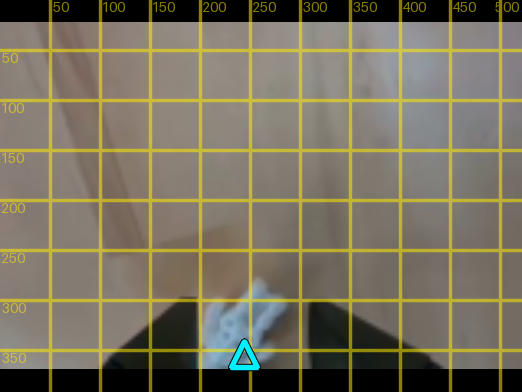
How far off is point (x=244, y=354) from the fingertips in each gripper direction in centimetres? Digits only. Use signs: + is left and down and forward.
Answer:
[+0.2, +1.5, +0.9]
